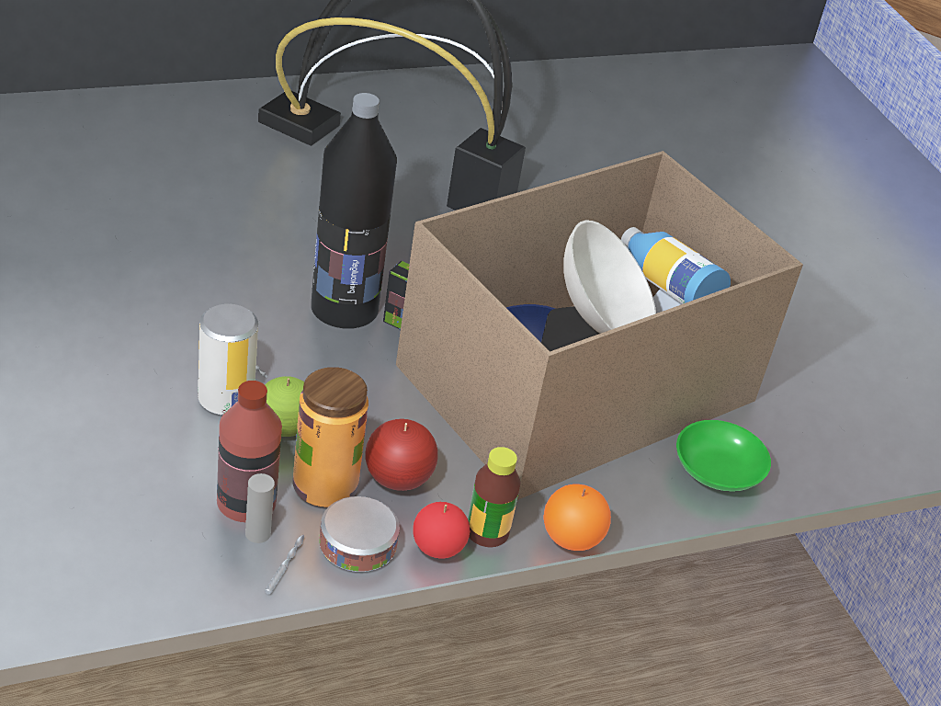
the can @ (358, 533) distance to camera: 1.59 meters.
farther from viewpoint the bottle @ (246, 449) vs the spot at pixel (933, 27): The spot at pixel (933, 27).
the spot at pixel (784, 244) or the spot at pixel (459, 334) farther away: The spot at pixel (784, 244).
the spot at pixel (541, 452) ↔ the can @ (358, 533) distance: 0.23 meters.
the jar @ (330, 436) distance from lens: 1.59 meters.
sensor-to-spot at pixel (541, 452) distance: 1.68 meters.
